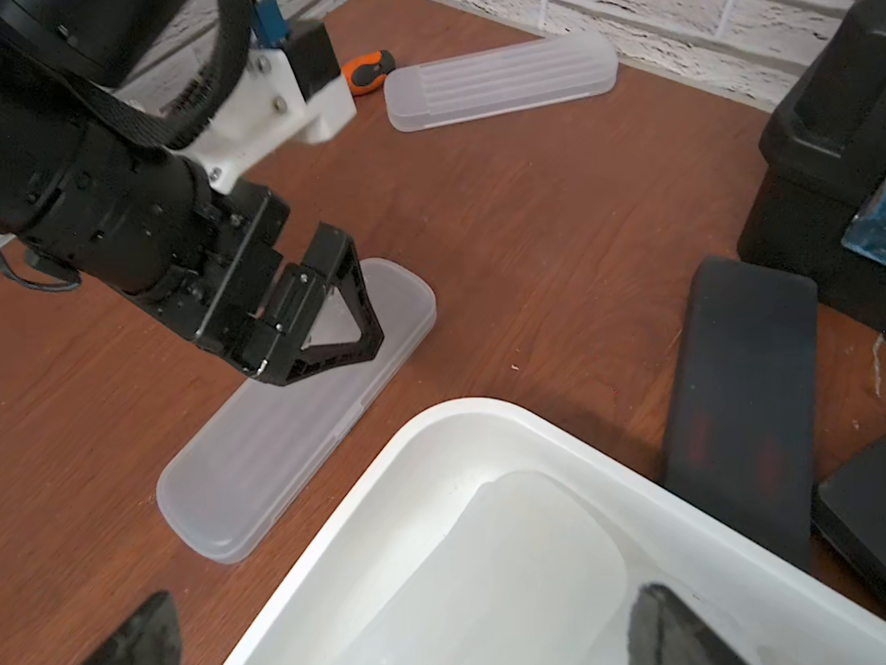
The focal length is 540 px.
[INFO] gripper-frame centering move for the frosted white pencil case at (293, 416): Left: 3.2 in; down: 5.2 in
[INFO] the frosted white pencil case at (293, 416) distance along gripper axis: 9.1 in
